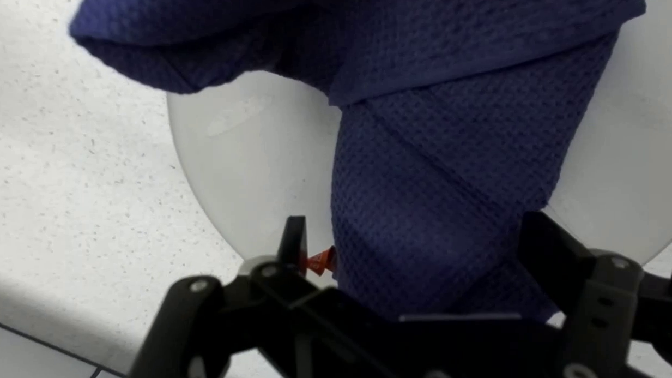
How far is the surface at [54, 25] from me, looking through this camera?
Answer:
About 23.5cm from the camera.
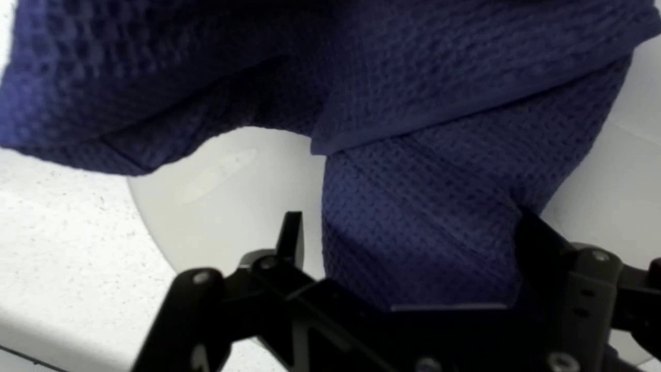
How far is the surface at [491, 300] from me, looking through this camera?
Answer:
About 13.2cm from the camera.
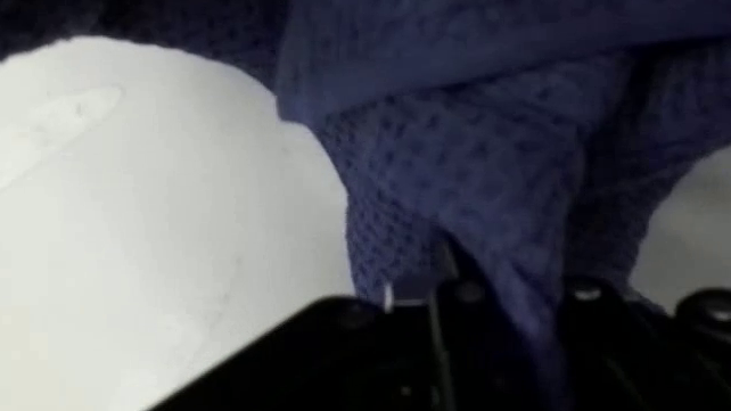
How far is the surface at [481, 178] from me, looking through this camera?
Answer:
About 12.1cm from the camera.
